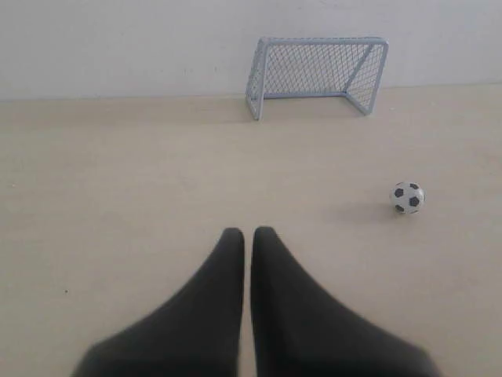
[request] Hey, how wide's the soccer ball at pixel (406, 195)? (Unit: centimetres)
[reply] Probably around 3.4 cm.
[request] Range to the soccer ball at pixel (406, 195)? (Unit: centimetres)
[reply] Roughly 42.3 cm.
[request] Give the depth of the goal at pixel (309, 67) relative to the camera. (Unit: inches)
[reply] Depth: 27.2 in.
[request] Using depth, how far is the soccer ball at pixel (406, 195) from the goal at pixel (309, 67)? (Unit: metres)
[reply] The distance is about 0.348 m.
